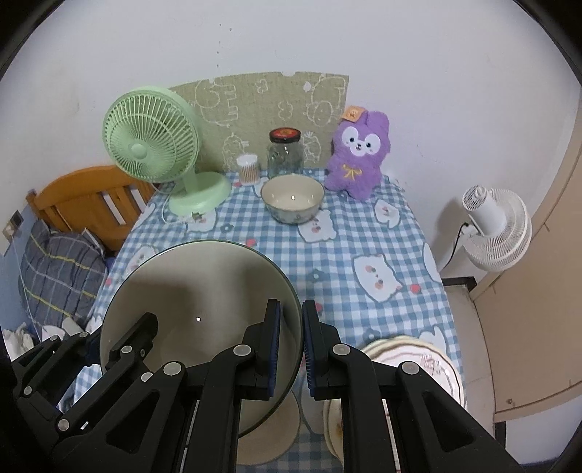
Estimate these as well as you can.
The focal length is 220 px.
<question>Tell me whether the purple plush toy has to head closer to the camera or farther from the camera to reach the green desk fan.</question>
<answer>Closer</answer>
<question>If the tan bowl @ [294, 197] stays put, does the green desk fan need a nudge closer to the camera or farther from the camera to meet it?</question>
<answer>Farther</answer>
<question>Given that the purple plush toy won't move, must the green desk fan go left or right to reach it?</question>
<answer>Right</answer>
<question>To place the tan bowl @ [294, 197] at the green desk fan, which direction across the image would it travel, left or right?</question>
<answer>Left</answer>
<question>if the fingers only open to 20 cm, is the tan bowl @ [294, 197] too wide for them?</question>
<answer>No</answer>
